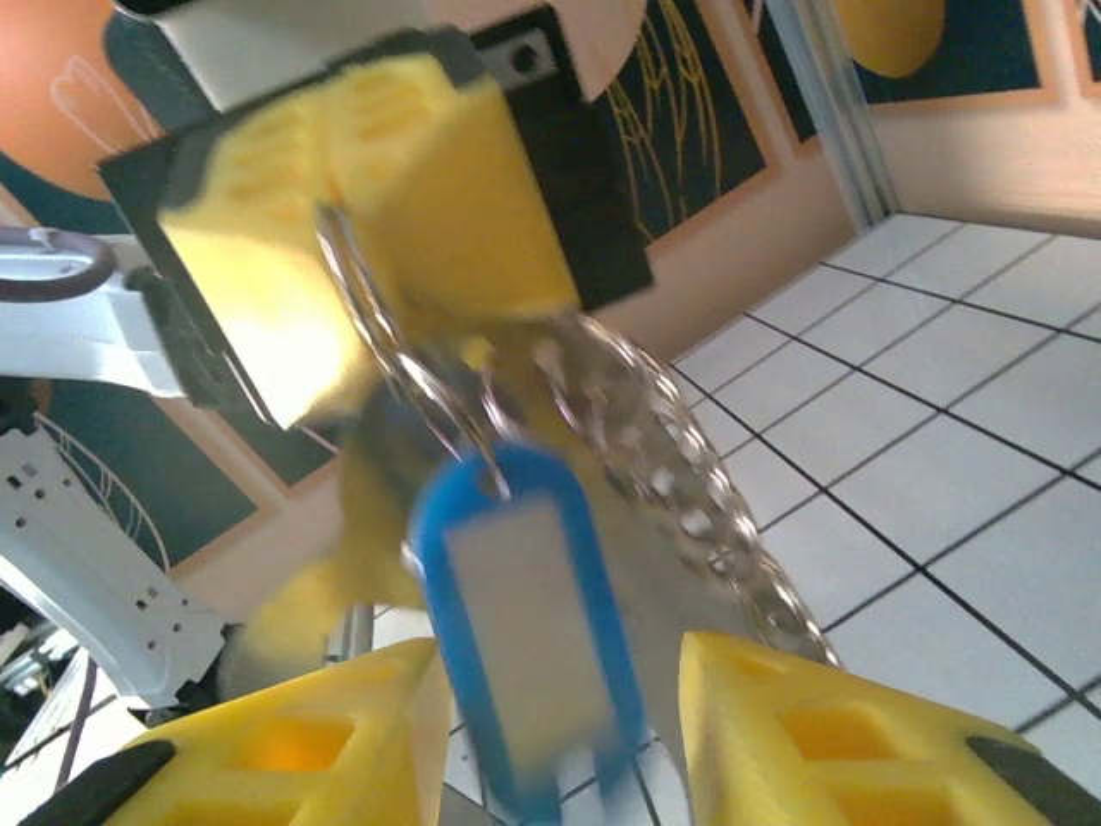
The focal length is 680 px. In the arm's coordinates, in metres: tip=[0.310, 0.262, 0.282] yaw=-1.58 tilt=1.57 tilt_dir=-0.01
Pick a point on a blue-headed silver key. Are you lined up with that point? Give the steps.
Blue-headed silver key: at (525, 628)
Going straight down, the gripper lands at: (565, 671)
Gap right in the picture: about 0.001 m
Gap up in the picture: about -0.003 m
Picture right, in the arm's axes = (cos(yaw), sin(yaw)) = (cos(-1.58), sin(-1.58)) = (-0.009, -1.000)
Picture up, in the arm's axes = (-sin(yaw), cos(yaw)) = (1.000, -0.009)
Move = gap right * picture right + gap up * picture up = 0.001 * (-0.009, -1.000) + (-0.003) * (1.000, -0.009) = (-0.003, -0.001) m
Target = tip + move = (0.310, 0.262) + (-0.003, -0.001) = (0.307, 0.261) m
Length of the move = sqrt((-0.003)^2 + (-0.001)^2) = 0.003 m
Lined up (within 0.02 m)? 0.003 < 0.02, so yes
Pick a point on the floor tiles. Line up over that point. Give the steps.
Floor tiles: at (965, 499)
Going straight down, the gripper lands at: (565, 671)
Gap right in the picture: about 0.141 m
Gap up in the picture: about 0.277 m
Picture right, in the arm's axes = (cos(yaw), sin(yaw)) = (cos(-1.58), sin(-1.58)) = (-0.009, -1.000)
Picture up, in the arm's axes = (-sin(yaw), cos(yaw)) = (1.000, -0.009)
Move = gap right * picture right + gap up * picture up = 0.141 * (-0.009, -1.000) + 0.277 * (1.000, -0.009) = (0.276, -0.143) m
Target = tip + move = (0.310, 0.262) + (0.276, -0.143) = (0.586, 0.119) m
Length of the move = sqrt(0.276^2 + (-0.143)^2) = 0.311 m
Lined up to begin with (within 0.02 m)? 0.311 >= 0.02, so no
